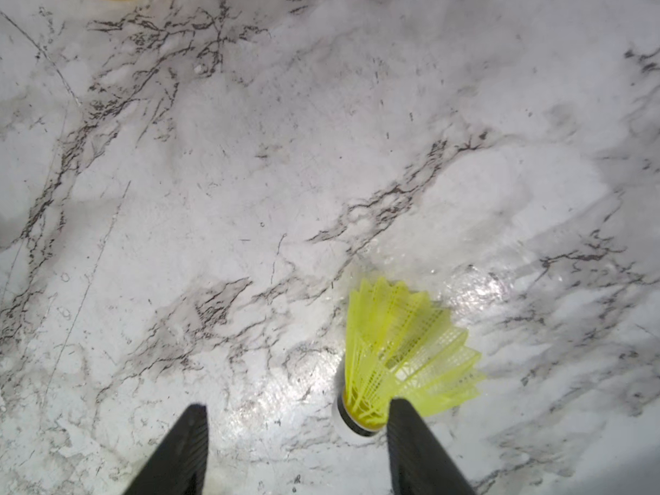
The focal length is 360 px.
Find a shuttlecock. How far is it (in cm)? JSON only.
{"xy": [407, 355], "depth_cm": 19.2}
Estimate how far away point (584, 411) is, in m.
0.187
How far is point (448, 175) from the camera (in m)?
0.179
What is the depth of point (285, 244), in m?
0.200
